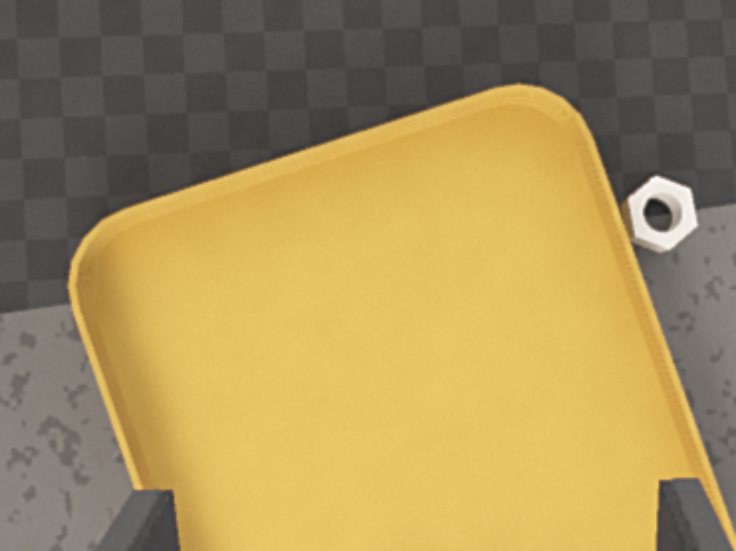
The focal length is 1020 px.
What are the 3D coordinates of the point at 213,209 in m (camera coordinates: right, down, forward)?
(-0.060, -0.026, 0.407)

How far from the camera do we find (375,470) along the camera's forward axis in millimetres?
398

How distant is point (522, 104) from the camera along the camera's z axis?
0.41m

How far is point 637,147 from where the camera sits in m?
0.41

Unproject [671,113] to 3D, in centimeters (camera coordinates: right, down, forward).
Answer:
(12.6, -6.7, 41.4)

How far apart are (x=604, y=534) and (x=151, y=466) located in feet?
0.59

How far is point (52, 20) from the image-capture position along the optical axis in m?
0.42

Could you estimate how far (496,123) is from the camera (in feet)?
1.35

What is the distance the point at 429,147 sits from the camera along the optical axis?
40.9cm

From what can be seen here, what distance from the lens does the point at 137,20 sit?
41.7 cm

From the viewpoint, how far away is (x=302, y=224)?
40.6 centimetres
